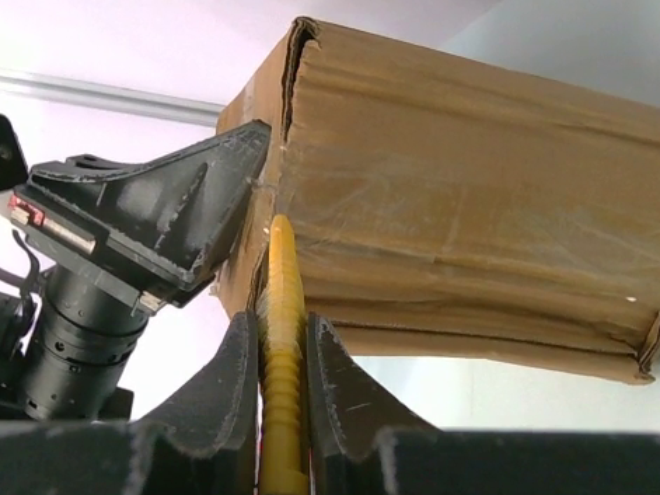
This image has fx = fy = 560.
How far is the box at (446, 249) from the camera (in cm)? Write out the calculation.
Real span ≈ 12.0 cm
Edges: (420, 354), (494, 67)
Apparent span = sqrt((494 - 420)^2 + (354 - 67)^2) = 296 px
Distance = focal length * real span / apparent span = 560 * 12.0 / 296 = 22.7 cm
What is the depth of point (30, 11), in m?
0.55
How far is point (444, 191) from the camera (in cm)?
22.2
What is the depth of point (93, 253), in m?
0.26
